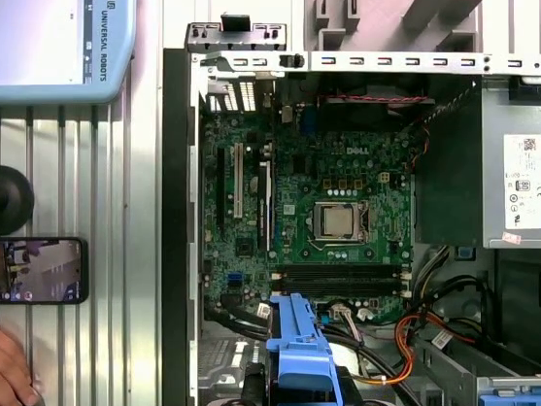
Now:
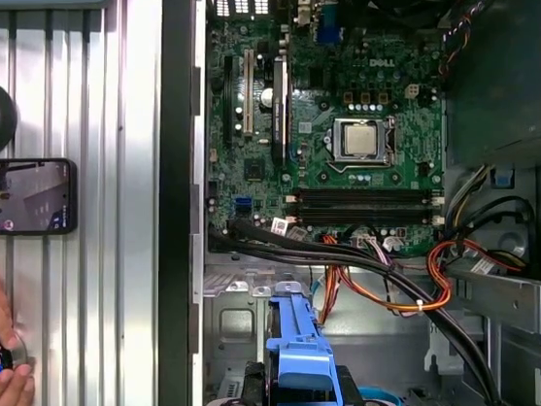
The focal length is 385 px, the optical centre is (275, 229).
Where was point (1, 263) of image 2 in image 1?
[21, 330]
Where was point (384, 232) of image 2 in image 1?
[358, 304]
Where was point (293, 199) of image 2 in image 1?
[278, 276]
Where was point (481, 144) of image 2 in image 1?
[440, 234]
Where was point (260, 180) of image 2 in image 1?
[250, 256]
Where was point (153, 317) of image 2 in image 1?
[156, 375]
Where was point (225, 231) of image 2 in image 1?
[219, 304]
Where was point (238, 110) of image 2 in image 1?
[229, 196]
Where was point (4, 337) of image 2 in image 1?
[24, 395]
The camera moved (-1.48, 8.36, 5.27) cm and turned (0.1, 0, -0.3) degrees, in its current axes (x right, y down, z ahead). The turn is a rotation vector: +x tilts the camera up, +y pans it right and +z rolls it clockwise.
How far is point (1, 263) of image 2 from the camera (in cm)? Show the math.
In image 1: (21, 330)
Lens distortion: small
Corrected for the turn = (21, 330) rotated by (-0.1, 0, 0.3) degrees = (20, 329)
Shift in y = 329 − 263 = 66 px
Pixels from centre = 329 − 229 = 100 px
Depth = (focal length × move down − pixels from centre × move ahead) / shift = (385 × 8.36 − 100 × 5.27) / 66 = (3218.6 − 527) / 66 = 2691.6 / 66 = 40.8 cm
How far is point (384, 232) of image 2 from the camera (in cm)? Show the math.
In image 1: (358, 304)
Lens distortion: small
Corrected for the turn = (358, 304) rotated by (-0.1, 0, 0.3) degrees = (358, 305)
Shift in y = 305 − 232 = 73 px
Pixels from centre = 305 − 229 = 76 px
Depth = (focal length × move down − pixels from centre × move ahead) / shift = (385 × 8.36 − 76 × 5.27) / 73 = (3218.6 − 400.52) / 73 = 2818.08 / 73 = 38.6 cm
